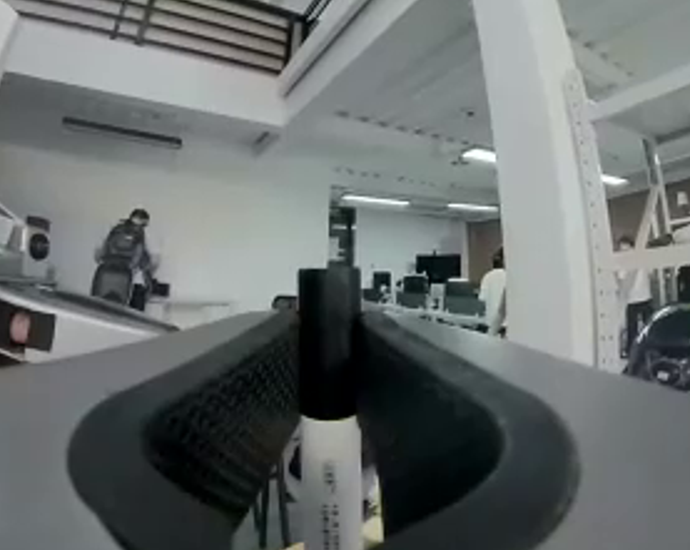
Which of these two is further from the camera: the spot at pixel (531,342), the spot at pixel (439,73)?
spot at pixel (439,73)
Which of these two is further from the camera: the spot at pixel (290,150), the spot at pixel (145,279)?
spot at pixel (290,150)
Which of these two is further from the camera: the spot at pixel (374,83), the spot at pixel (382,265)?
spot at pixel (382,265)
